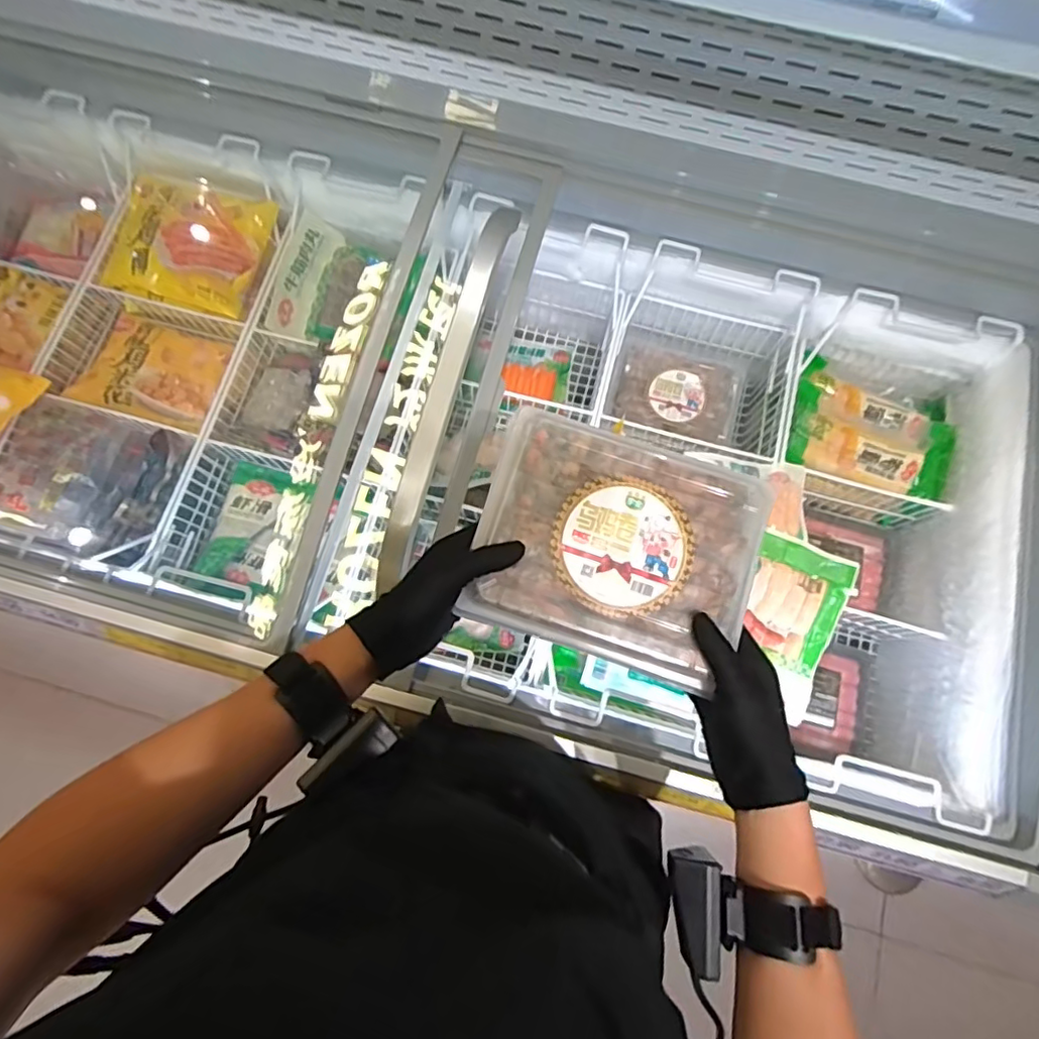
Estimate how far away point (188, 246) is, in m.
0.880
